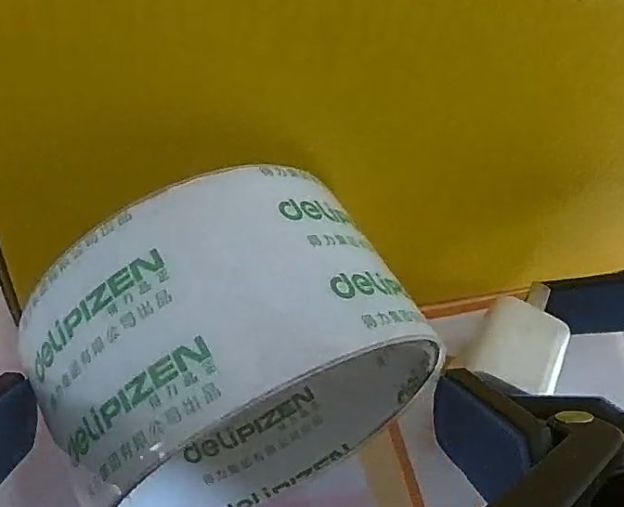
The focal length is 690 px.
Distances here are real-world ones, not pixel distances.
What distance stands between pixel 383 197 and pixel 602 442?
0.287ft

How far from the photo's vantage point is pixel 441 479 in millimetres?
185

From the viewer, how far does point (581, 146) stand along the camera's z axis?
6.60 inches

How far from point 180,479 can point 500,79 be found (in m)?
0.108

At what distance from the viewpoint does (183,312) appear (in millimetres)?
104

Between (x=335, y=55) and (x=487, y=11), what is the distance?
0.031 metres

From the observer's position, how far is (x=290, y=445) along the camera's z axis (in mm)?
147

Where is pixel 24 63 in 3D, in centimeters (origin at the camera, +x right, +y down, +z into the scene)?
(-4.9, -3.2, 10.8)

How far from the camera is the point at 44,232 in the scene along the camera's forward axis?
0.473ft

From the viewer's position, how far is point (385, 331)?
10.8 centimetres

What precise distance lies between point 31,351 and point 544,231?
14.6 cm

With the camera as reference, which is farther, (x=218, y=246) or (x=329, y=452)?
(x=329, y=452)

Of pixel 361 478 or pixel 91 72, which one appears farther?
pixel 361 478

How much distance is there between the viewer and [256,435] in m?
0.145

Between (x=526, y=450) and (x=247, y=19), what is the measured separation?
0.084 m

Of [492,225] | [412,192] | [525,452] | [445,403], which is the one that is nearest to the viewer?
[525,452]

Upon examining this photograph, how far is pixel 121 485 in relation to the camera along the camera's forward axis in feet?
0.333

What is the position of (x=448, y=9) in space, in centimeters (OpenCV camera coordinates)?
(2.6, -4.5, 12.2)

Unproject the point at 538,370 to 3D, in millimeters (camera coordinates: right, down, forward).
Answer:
(62, 32, 180)

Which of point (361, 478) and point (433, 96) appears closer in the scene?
point (433, 96)

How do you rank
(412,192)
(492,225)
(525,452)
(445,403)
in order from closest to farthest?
(525,452), (445,403), (412,192), (492,225)

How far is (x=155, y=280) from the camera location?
0.106m

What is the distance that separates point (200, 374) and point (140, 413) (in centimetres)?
1.1
